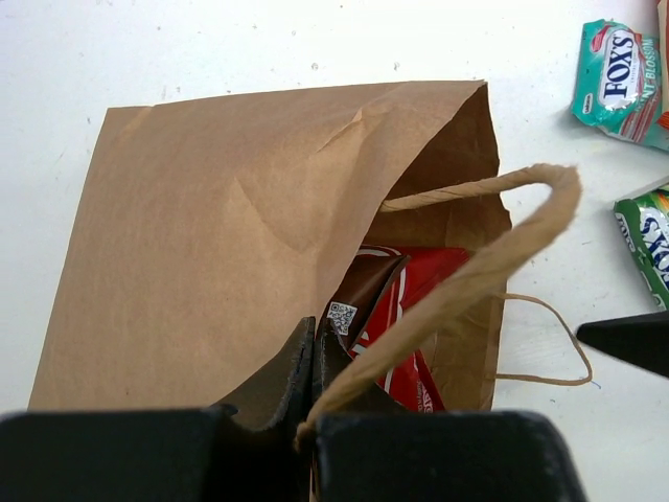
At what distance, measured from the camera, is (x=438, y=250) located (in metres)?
0.290

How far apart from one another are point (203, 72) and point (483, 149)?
1.172 ft

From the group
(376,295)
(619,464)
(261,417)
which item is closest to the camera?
(261,417)

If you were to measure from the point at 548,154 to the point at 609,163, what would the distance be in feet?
0.227

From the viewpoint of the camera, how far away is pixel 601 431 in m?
0.410

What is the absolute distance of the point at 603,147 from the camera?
1.459ft

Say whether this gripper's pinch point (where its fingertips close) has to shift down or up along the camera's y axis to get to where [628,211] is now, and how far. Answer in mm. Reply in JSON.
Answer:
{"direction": "up", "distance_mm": 68}

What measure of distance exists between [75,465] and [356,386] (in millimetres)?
59

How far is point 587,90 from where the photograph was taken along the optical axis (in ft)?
1.424

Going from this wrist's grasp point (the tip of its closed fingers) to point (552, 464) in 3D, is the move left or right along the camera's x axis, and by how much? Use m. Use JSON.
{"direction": "right", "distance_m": 0.025}

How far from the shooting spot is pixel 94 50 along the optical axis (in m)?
0.444

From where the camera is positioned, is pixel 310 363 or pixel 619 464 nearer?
pixel 310 363

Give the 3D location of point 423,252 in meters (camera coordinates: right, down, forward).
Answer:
(0.058, -0.001, 0.288)

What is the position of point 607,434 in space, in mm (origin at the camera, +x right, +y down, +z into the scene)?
(272, 184, 410)

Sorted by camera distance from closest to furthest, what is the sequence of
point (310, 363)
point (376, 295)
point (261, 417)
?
point (261, 417) → point (310, 363) → point (376, 295)

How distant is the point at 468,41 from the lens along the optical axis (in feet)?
1.496

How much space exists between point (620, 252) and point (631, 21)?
26.8cm

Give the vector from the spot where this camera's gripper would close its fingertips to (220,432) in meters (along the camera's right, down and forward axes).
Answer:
(-0.002, -0.009, -0.114)

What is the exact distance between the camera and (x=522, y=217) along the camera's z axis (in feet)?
1.417

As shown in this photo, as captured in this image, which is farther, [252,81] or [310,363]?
[252,81]

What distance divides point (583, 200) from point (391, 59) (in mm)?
261

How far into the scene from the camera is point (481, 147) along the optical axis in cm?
20.7

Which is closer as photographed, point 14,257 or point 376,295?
point 376,295

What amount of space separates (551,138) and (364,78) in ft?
0.709

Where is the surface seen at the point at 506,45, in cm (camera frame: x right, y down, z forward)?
(18.7, -23.6, 45.6)

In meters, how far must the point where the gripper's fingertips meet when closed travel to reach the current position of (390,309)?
0.126

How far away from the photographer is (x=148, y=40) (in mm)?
447
